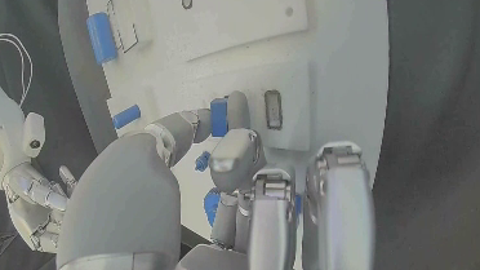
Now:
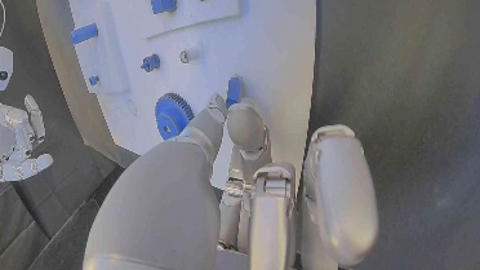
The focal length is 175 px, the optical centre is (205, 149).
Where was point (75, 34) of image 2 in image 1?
[119, 120]
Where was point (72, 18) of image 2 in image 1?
[108, 87]
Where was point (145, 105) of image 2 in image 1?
[191, 189]
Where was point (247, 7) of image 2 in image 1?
[315, 141]
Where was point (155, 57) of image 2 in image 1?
[209, 157]
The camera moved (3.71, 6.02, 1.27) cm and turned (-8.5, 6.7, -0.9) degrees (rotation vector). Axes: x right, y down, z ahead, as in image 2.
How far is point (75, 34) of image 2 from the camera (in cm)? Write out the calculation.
In image 1: (119, 120)
Lens distortion: too large to triangulate
Depth ~ 17.6 cm
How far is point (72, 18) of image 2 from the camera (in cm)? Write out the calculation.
In image 1: (108, 87)
Lens distortion: too large to triangulate
Depth ~ 25.7 cm
